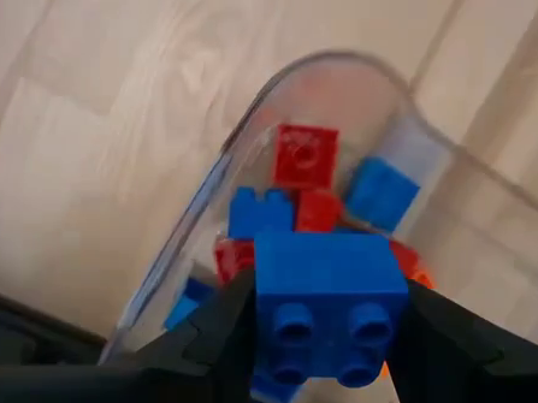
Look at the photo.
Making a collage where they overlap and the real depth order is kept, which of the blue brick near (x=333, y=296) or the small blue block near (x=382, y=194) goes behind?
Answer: The small blue block.
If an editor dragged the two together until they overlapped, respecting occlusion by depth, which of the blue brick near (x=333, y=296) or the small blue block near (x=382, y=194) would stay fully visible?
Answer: The blue brick.
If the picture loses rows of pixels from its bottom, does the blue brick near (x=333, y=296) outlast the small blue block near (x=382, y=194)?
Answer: No.
